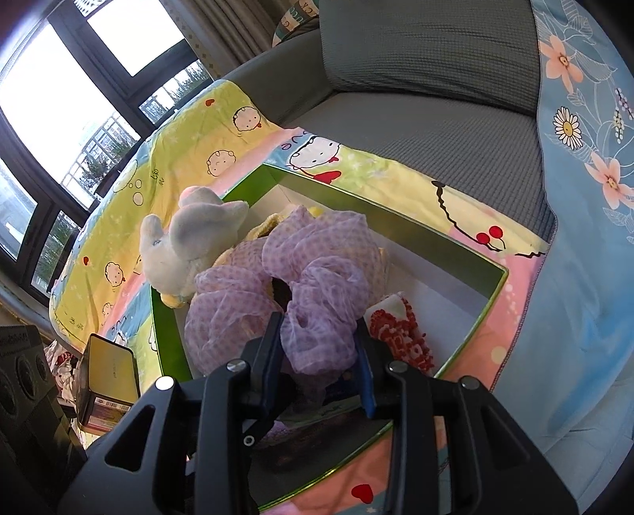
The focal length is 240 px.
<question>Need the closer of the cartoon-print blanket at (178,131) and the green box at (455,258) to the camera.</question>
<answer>Looks like the green box.</answer>
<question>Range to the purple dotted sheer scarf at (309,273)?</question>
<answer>Its depth is about 0.109 m.</answer>
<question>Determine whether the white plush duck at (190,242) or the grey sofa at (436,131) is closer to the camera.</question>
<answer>The white plush duck.</answer>
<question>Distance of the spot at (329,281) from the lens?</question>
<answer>0.104 m, roughly.</answer>
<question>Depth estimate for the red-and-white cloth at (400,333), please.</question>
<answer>Around 0.133 m.</answer>
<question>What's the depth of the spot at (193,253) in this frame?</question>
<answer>The depth is 0.167 m.</answer>
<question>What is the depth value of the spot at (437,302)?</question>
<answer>Its depth is about 0.164 m.</answer>
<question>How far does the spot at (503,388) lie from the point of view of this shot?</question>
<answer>0.111 m, roughly.</answer>
